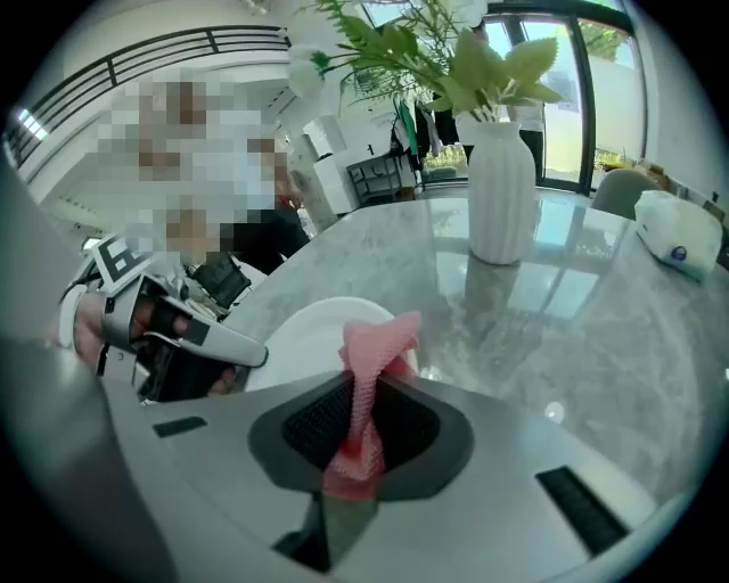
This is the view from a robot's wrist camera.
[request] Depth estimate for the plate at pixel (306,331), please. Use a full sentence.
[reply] As far as I can tell, the plate at pixel (306,331) is 6.6 inches from the camera.
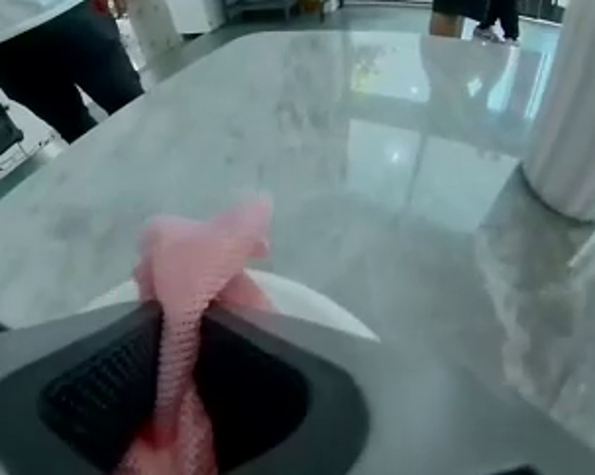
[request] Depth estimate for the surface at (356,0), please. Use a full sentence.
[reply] As far as I can tell, the surface at (356,0) is 93.2 inches from the camera.
